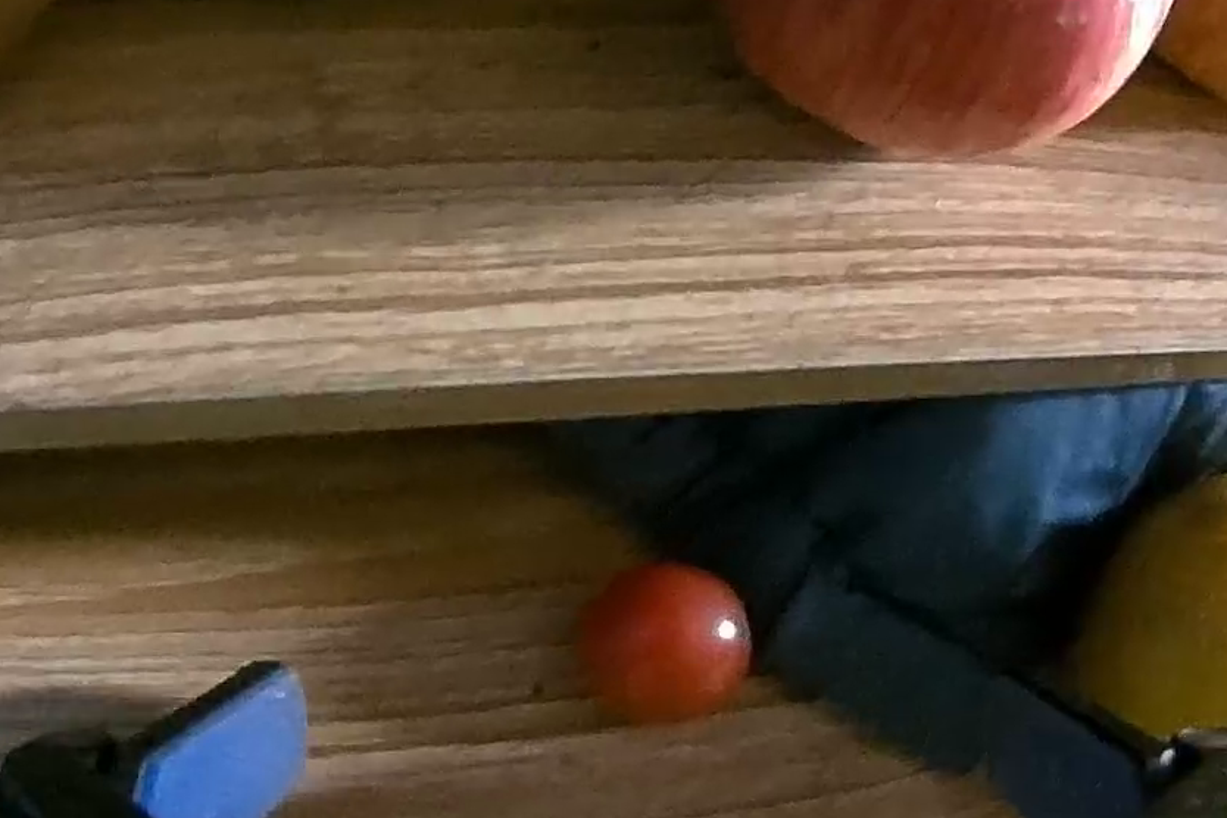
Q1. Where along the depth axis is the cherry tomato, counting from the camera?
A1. 15.5 centimetres

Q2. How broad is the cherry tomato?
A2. 2.7 centimetres

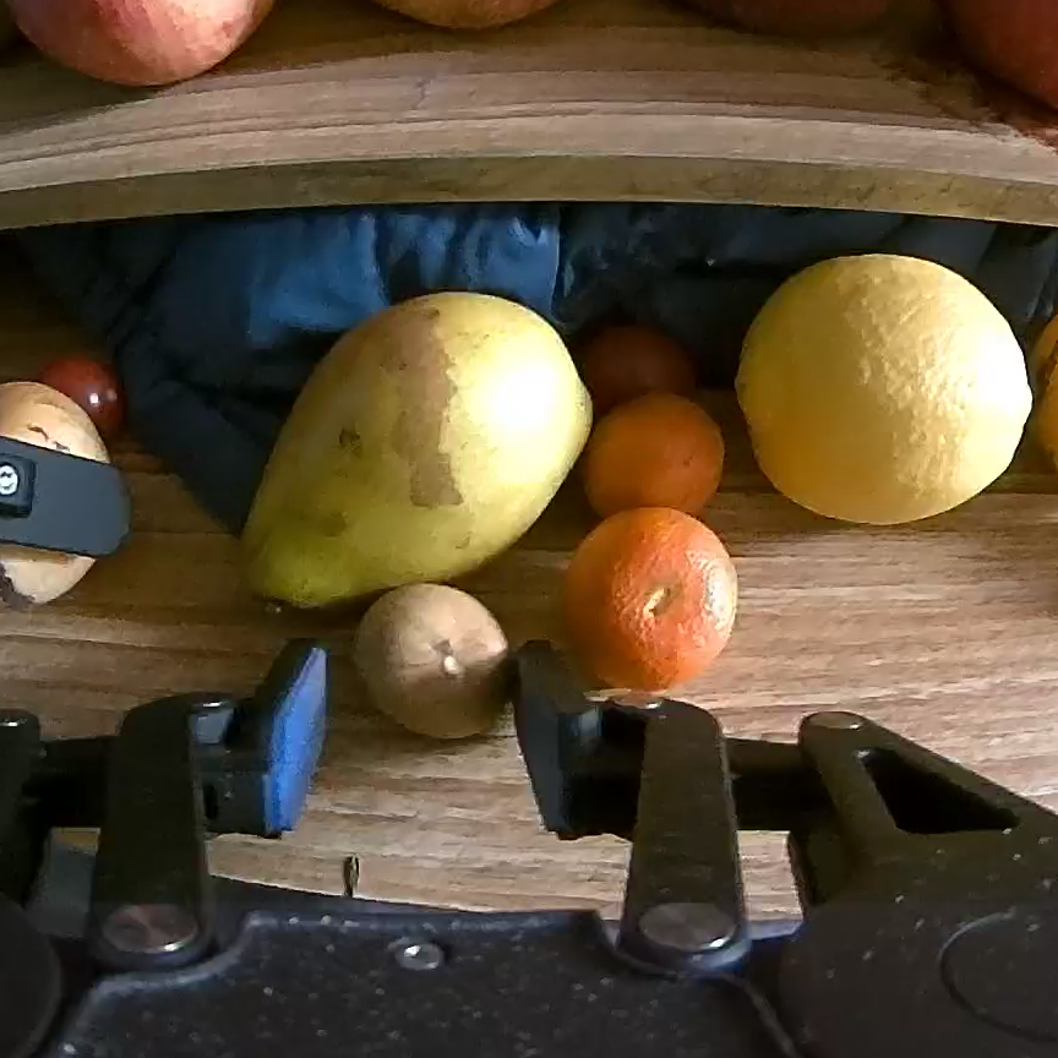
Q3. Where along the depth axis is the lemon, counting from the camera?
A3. 15.3 centimetres

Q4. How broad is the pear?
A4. 4.8 centimetres

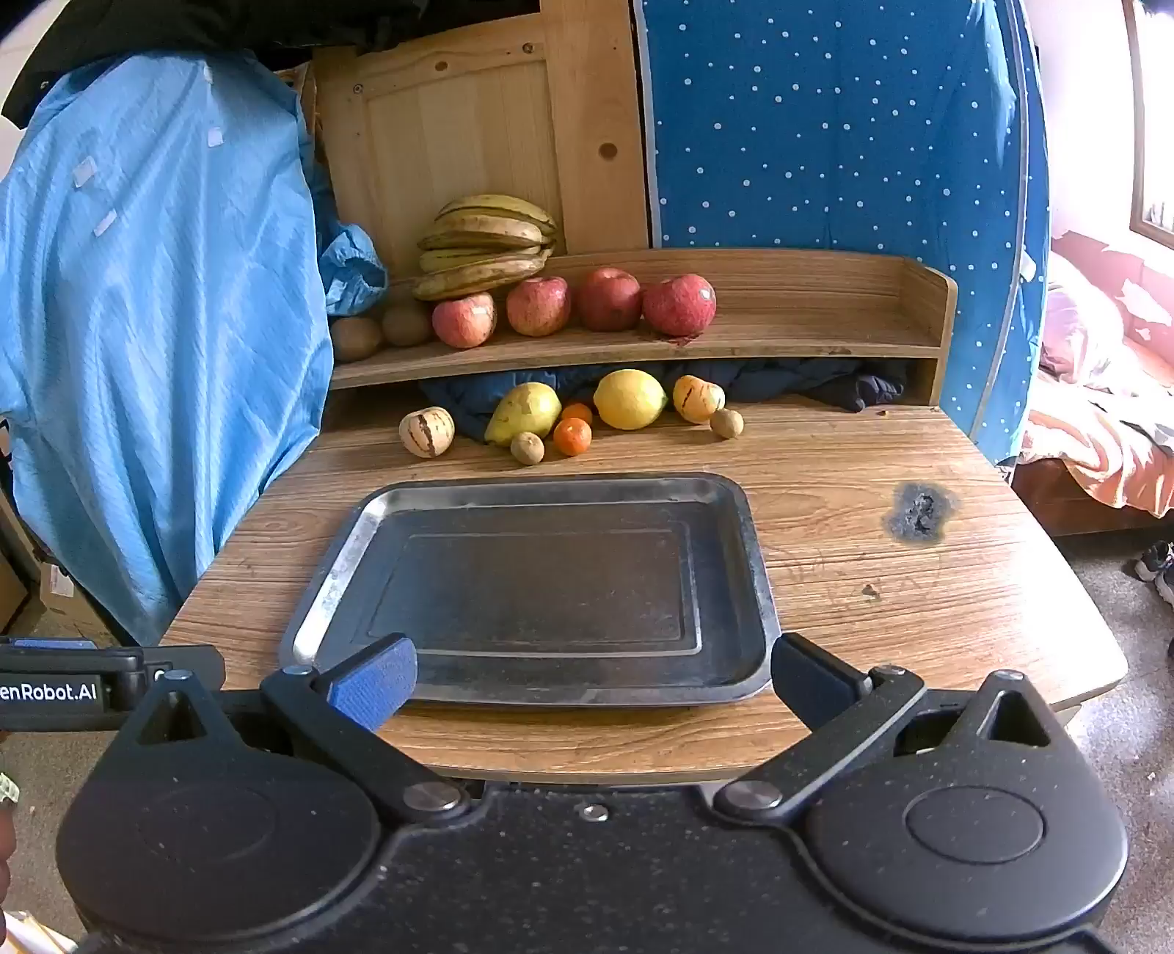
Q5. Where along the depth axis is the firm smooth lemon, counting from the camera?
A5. 47.3 centimetres

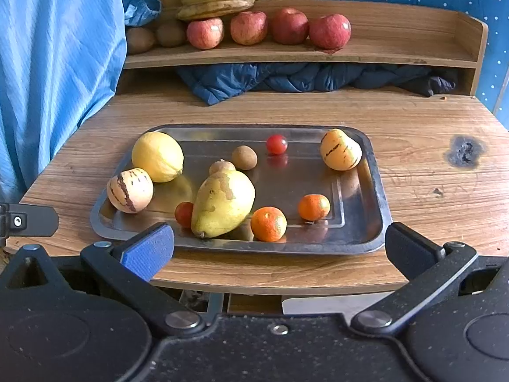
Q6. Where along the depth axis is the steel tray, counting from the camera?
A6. 33.3 centimetres

